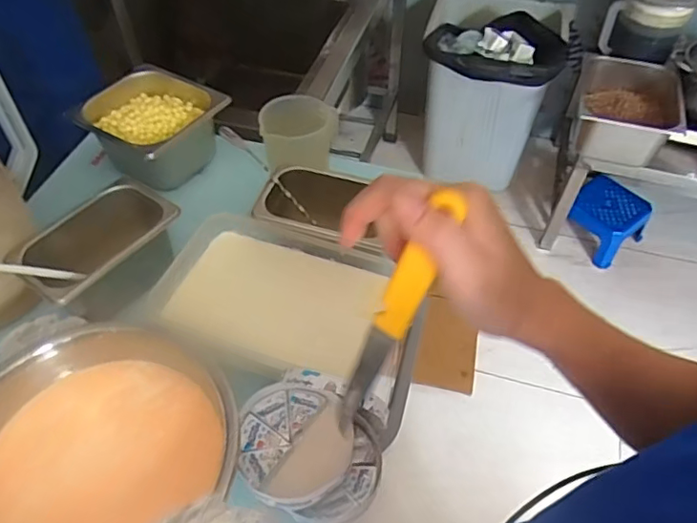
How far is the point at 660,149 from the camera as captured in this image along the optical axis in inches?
57.12

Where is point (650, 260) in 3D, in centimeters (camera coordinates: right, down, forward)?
(94.9, -0.4, 171.7)

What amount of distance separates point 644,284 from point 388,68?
3.743ft

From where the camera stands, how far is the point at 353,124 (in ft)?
6.66

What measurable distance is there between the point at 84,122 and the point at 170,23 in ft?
2.51

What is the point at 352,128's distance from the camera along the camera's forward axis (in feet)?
6.66

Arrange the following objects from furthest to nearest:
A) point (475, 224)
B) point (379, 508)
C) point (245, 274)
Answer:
point (379, 508) → point (245, 274) → point (475, 224)

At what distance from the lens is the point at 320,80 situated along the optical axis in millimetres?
1484

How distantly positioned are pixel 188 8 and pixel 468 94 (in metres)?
0.82

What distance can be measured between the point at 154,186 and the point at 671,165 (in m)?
1.35

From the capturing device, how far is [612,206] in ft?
5.61

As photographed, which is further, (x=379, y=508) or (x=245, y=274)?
(x=379, y=508)

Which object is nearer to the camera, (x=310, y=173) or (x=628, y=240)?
(x=310, y=173)

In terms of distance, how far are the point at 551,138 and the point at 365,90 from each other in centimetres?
73.1

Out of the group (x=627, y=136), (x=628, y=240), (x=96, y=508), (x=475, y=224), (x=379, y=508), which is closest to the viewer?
(x=475, y=224)

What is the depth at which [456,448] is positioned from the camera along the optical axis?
1336 millimetres

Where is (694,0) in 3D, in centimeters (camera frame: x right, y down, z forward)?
(93.0, -70.2, 147.0)

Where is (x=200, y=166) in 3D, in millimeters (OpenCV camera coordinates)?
(-217, -139, 800)

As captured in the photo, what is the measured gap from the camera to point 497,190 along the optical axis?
1.93 metres

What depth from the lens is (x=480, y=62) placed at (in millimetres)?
1535

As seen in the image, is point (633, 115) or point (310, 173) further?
point (633, 115)

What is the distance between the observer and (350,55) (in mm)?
1471

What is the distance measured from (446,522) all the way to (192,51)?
131.2 cm
